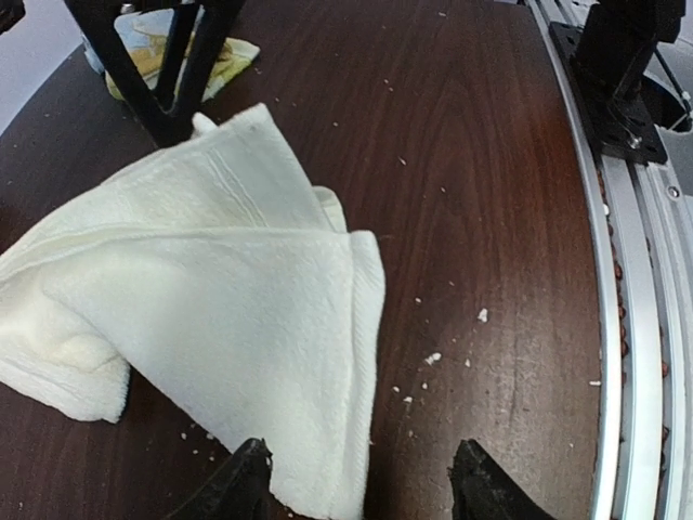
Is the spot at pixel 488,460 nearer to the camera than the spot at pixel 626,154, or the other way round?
the spot at pixel 488,460
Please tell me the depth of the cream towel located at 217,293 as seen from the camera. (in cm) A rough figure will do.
approximately 14 cm
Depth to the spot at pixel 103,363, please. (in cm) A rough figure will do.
approximately 15 cm
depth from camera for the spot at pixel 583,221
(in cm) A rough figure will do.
approximately 19 cm
